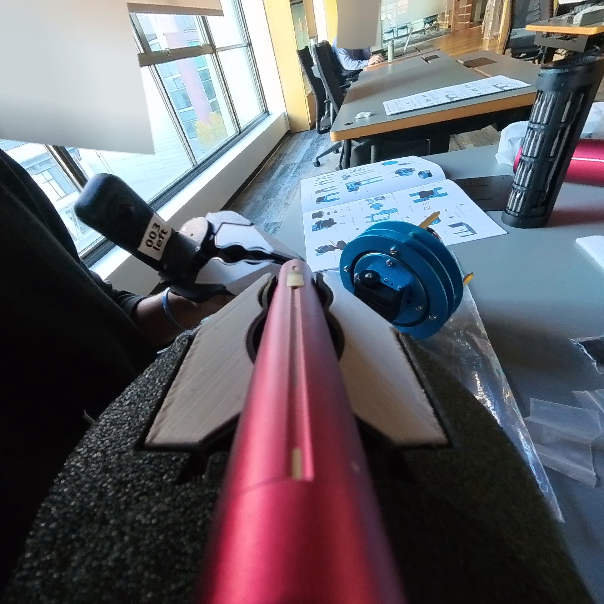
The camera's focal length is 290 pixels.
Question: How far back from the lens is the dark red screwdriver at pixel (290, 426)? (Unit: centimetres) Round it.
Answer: 5

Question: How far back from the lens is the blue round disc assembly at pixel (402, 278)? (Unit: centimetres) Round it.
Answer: 26

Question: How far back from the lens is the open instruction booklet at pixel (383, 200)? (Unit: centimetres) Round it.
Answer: 55

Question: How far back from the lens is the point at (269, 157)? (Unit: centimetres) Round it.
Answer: 389

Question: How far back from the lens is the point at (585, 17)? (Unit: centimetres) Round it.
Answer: 188

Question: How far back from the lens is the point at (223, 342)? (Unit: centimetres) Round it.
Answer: 9

